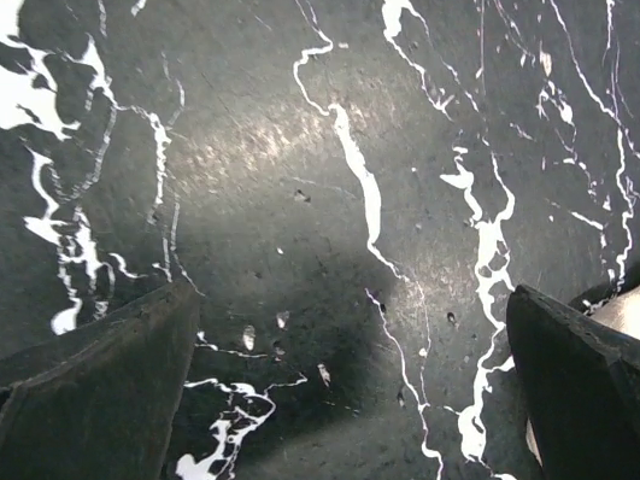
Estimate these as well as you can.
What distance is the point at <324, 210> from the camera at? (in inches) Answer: Seen from the camera, the point at <324, 210> lies at a depth of 6.9 inches.
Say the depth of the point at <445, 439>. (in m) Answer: Seen from the camera, the point at <445, 439> lies at a depth of 0.189 meters.
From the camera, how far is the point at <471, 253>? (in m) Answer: The z-distance from the camera to the point at <471, 253> is 0.191 meters.
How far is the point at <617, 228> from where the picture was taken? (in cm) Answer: In camera coordinates, the point at <617, 228> has a depth of 21.0 centimeters.
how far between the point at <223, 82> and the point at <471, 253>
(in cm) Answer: The 3D distance between the point at <223, 82> and the point at <471, 253> comes to 10.6 centimeters.
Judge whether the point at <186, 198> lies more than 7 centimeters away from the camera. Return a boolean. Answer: true
